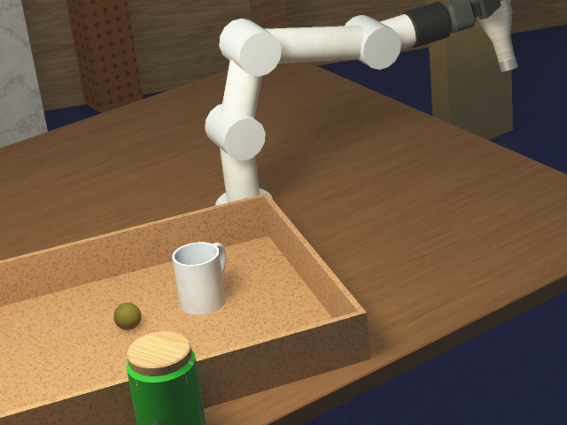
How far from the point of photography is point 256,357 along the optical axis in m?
1.69

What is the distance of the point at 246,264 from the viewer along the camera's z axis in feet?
6.59

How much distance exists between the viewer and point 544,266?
191.9 cm

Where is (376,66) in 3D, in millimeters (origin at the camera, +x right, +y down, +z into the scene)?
(152, -239, 2130)

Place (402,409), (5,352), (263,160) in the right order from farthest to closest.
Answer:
(402,409), (263,160), (5,352)

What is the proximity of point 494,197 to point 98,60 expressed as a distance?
2650 mm

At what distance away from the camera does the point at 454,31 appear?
7.108ft

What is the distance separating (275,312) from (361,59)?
0.49 metres

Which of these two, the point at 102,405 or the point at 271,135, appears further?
the point at 271,135

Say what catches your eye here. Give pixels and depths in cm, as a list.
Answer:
- ball (127, 316): 185.0 cm
- bottle (500, 34): 219.5 cm

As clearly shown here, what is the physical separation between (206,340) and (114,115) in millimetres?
877

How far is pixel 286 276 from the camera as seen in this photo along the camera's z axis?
1.96 m

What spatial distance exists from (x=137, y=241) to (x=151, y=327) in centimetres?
18.0

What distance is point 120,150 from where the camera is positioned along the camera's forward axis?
2436mm

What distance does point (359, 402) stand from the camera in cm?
296.3

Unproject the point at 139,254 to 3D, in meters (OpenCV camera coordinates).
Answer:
(-0.224, 0.065, 2.014)

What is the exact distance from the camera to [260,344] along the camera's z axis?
1682 mm

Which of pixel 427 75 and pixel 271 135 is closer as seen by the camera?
pixel 271 135
